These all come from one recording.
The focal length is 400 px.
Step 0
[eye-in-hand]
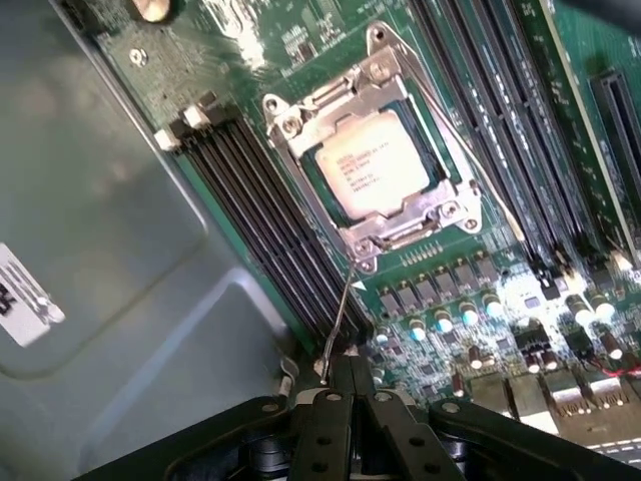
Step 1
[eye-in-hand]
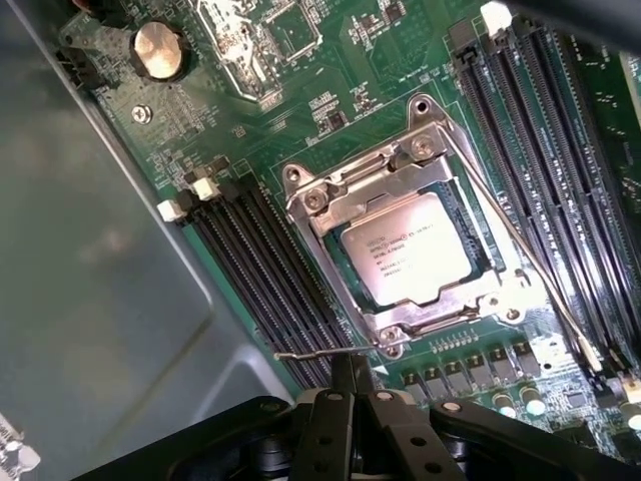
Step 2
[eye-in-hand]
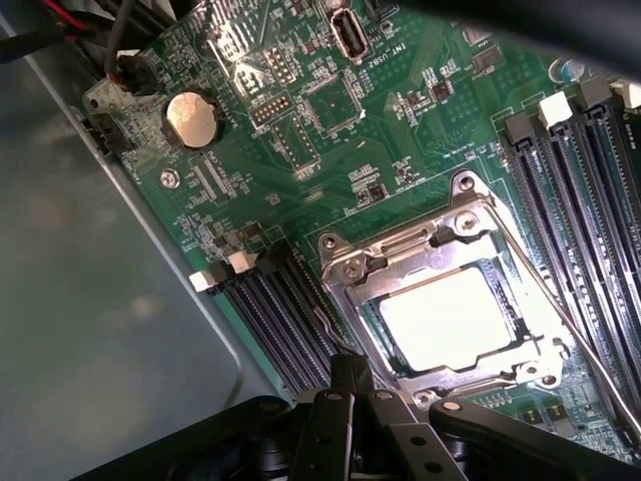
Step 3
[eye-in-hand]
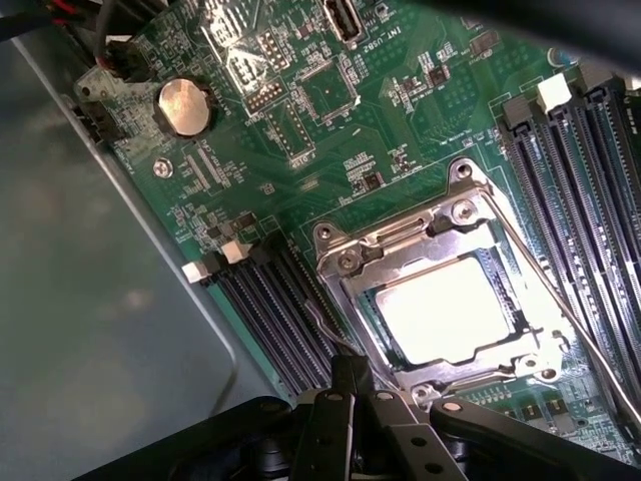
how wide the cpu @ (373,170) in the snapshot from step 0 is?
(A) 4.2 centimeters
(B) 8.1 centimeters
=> A
